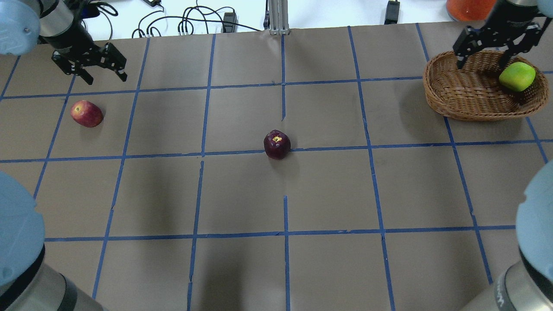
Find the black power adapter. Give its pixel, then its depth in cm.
(392, 9), 117.2 cm
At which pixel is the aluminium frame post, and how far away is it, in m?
(278, 9), 0.973 m
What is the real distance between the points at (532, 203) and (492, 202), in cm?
62.6
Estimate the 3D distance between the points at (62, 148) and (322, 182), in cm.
80.1
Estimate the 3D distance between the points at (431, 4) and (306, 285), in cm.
116.2
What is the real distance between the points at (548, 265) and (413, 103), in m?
0.76
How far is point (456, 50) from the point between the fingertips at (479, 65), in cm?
9.1
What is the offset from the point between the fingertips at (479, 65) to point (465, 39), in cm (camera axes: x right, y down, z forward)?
-7.8, -3.2, -7.3
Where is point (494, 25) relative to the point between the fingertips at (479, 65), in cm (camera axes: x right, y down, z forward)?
-4.7, -4.2, -11.4
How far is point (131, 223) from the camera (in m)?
0.82
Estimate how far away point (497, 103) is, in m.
0.89
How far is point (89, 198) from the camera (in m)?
0.86
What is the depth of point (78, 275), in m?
0.77
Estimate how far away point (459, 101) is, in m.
0.90
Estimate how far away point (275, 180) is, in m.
0.85
